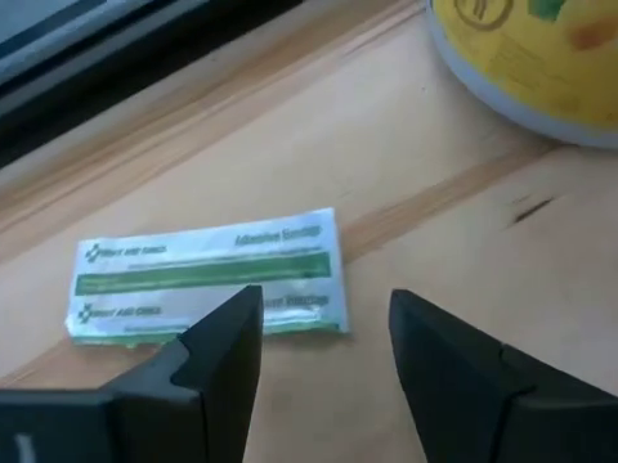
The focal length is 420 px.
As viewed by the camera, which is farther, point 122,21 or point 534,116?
point 122,21

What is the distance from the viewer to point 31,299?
151 millimetres

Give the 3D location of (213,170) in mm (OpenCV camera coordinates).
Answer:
(-37, -23, 158)

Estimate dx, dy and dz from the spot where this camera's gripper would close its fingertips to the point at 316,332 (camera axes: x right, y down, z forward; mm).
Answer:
(-4, 12, 23)

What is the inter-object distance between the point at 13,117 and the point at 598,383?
0.744 ft

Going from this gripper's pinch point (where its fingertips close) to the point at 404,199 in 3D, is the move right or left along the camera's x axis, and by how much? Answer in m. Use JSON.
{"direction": "right", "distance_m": 0.026}

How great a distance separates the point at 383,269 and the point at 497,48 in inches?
2.86

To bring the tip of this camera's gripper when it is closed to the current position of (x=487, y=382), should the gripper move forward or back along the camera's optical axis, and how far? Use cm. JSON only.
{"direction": "back", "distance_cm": 4.5}

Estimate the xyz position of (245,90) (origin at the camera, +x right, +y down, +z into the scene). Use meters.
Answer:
(-0.026, -0.057, 0.168)

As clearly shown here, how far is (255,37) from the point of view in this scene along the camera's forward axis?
17.7 centimetres

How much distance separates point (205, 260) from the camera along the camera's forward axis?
0.14 meters

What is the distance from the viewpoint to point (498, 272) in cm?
13.1

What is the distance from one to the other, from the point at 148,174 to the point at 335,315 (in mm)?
92

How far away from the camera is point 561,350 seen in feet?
0.40

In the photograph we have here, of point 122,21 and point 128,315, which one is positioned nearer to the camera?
point 128,315

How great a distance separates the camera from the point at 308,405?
4.96 inches

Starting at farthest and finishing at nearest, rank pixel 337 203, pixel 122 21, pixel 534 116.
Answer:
pixel 122 21, pixel 337 203, pixel 534 116

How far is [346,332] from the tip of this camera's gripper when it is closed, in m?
0.03

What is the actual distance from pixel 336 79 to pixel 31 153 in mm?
133

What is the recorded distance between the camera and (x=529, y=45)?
0.364 ft

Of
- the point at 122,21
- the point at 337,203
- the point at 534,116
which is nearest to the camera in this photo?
the point at 534,116

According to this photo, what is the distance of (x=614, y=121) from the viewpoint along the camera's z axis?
0.11 meters

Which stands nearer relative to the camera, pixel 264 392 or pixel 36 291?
pixel 264 392

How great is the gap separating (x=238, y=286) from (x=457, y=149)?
0.09 metres

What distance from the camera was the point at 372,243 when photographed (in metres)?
0.14

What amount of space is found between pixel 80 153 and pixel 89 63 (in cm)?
3.8

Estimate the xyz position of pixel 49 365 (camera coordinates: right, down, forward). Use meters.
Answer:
(-0.091, 0.047, 0.141)
